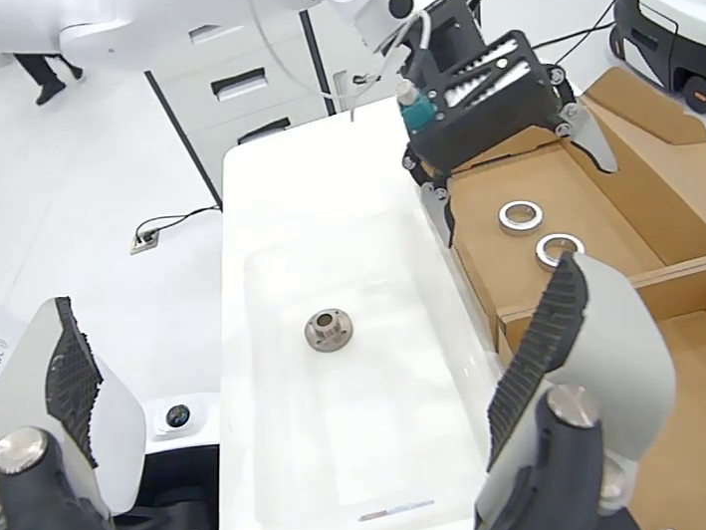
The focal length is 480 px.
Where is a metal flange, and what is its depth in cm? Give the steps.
Position in the image: (329, 329)
Endpoints: (306, 341), (350, 319)
Size in the image = sqrt((350 - 306)^2 + (341 - 319)^2) = 49 px
True size ≈ 5.5 cm
Distance = focal length * true size / size in the image = 480 * 5.5 / 49 = 53.9 cm
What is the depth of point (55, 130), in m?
2.961
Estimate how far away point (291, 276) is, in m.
0.634
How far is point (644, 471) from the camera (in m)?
0.376
